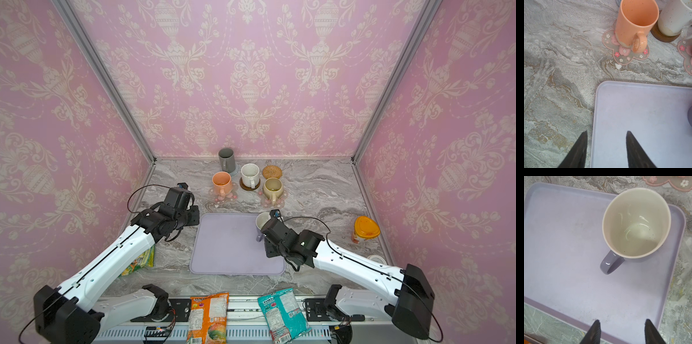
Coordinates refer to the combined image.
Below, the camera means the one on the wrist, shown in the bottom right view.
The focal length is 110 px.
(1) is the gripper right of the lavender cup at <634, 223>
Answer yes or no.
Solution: No
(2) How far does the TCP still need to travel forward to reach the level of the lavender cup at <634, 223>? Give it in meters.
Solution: Approx. 0.162 m
